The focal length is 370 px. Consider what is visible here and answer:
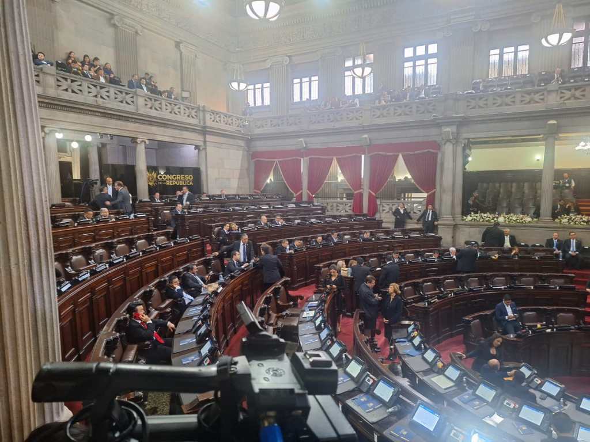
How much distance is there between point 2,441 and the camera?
2006 mm

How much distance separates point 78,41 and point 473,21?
54.1 feet

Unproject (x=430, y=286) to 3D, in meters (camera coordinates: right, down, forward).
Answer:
(3.20, 1.54, 8.75)

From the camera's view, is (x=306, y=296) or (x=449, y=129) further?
(x=449, y=129)

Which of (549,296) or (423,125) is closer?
(549,296)

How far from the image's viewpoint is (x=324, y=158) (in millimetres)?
17797

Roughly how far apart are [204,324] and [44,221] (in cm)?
306

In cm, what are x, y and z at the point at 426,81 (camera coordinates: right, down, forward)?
(639, -681, 1808)

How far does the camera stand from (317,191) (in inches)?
715

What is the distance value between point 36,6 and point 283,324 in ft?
47.7

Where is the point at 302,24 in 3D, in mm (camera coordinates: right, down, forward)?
(414, -10473, 19734)

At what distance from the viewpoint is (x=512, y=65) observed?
16.7 m

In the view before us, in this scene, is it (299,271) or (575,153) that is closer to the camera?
(299,271)

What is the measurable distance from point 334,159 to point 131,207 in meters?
9.63

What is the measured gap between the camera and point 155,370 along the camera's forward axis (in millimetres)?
1038

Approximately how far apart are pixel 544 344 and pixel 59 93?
14.0 metres

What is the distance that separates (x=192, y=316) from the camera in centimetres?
550

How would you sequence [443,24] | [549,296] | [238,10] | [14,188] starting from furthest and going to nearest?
[238,10] > [443,24] > [549,296] > [14,188]

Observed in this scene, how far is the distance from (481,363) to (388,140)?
11739 millimetres

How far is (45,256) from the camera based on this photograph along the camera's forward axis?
2.22 meters

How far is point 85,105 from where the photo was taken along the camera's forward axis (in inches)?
468

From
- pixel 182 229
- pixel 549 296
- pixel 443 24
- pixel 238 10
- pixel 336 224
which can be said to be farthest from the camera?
pixel 238 10

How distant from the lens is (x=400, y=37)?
715 inches
